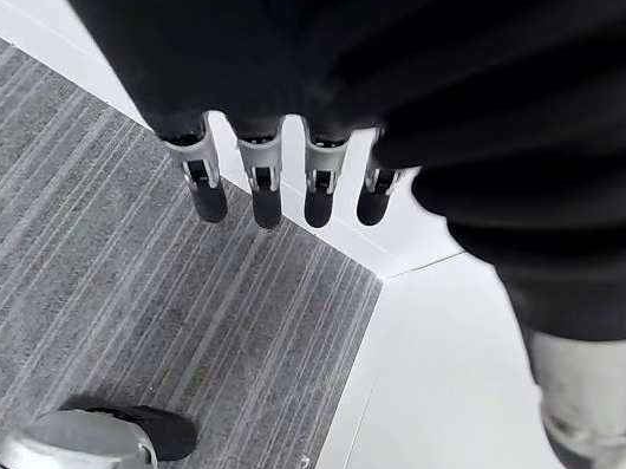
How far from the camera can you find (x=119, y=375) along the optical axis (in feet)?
1.684

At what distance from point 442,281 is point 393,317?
4.61 inches

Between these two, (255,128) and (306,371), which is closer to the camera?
(255,128)

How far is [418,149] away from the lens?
75mm

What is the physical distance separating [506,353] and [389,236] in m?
0.259

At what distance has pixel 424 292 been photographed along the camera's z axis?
1.869 feet

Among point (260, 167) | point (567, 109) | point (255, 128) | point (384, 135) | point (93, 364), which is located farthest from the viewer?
point (93, 364)

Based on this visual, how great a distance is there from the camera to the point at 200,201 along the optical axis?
0.149 metres

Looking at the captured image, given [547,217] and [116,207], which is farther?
[116,207]

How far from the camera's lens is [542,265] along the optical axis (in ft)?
0.271

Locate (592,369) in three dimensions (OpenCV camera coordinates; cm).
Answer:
(7.9, 3.8, 9.5)

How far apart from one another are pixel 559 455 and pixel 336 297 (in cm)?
54.8

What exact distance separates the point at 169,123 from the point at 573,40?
0.087m

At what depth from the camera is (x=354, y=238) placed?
0.638 m

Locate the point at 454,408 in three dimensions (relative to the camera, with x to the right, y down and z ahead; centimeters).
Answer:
(16.2, 19.9, 38.8)

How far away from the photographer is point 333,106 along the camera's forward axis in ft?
0.250

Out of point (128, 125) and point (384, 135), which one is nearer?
point (384, 135)

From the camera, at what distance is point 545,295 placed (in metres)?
0.091

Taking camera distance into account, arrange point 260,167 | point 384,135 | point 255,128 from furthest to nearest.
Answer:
point 260,167
point 255,128
point 384,135

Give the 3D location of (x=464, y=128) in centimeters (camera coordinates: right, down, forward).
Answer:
(2.9, -2.0, 6.8)

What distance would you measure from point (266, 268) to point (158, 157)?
0.844ft

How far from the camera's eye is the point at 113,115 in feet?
1.996

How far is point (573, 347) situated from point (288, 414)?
0.574m
